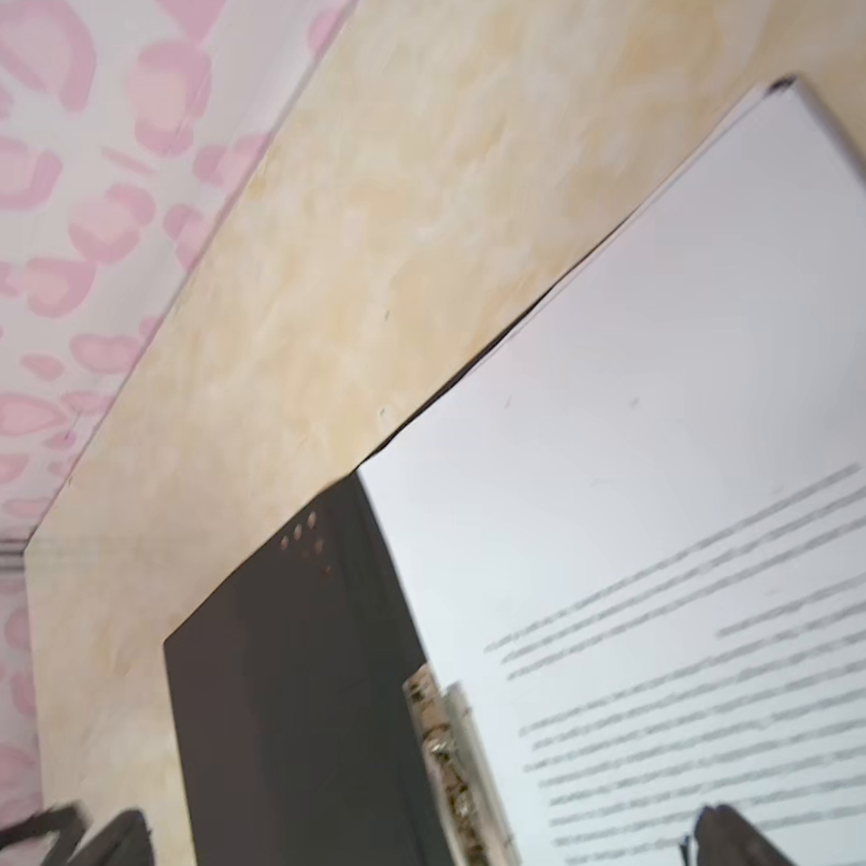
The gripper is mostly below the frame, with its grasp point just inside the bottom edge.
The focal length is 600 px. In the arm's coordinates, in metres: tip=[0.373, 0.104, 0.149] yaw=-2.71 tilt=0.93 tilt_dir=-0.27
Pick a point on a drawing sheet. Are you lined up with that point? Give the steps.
Drawing sheet: pixel (775, 577)
Going straight down, the gripper lands at: (715, 696)
Gap right in the picture ≈ 0.019 m
Gap up in the picture ≈ 0.035 m
Picture right, in the arm's axes = (cos(yaw), sin(yaw)) = (cos(-2.71), sin(-2.71)) = (-0.908, -0.418)
Picture up, in the arm's axes = (-sin(yaw), cos(yaw)) = (0.418, -0.908)
Move = gap right * picture right + gap up * picture up = 0.019 * (-0.908, -0.418) + 0.035 * (0.418, -0.908) = (-0.003, -0.040) m
Target = tip + move = (0.373, 0.104) + (-0.003, -0.040) = (0.370, 0.064) m
Distance to move = sqrt((-0.003)^2 + (-0.040)^2) = 0.040 m
Lined up (within 0.02 m)? 0.040 >= 0.02, so no
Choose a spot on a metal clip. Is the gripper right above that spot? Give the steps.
Metal clip: pixel (469, 809)
Going straight down, the gripper lands at: (715, 696)
Gap right in the picture ≈ -0.101 m
Gap up in the picture ≈ -0.059 m
Picture right, in the arm's axes = (cos(yaw), sin(yaw)) = (cos(-2.71), sin(-2.71)) = (-0.908, -0.418)
Picture up, in the arm's axes = (-sin(yaw), cos(yaw)) = (0.418, -0.908)
Move = gap right * picture right + gap up * picture up = -0.101 * (-0.908, -0.418) + (-0.059) * (0.418, -0.908) = (0.067, 0.096) m
Target = tip + move = (0.373, 0.104) + (0.067, 0.096) = (0.440, 0.200) m
Distance to move = sqrt(0.067^2 + 0.096^2) = 0.117 m
Lined up (within 0.02 m)? 0.117 >= 0.02, so no
